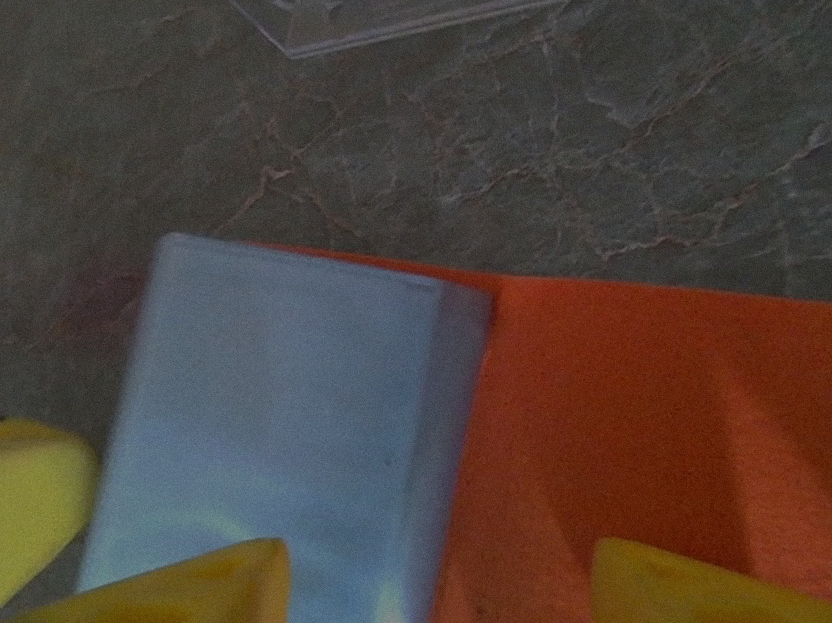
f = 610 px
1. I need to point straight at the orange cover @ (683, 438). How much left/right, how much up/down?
3.8 cm right; 1.7 cm up
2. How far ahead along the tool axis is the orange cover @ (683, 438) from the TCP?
approximately 1.0 cm
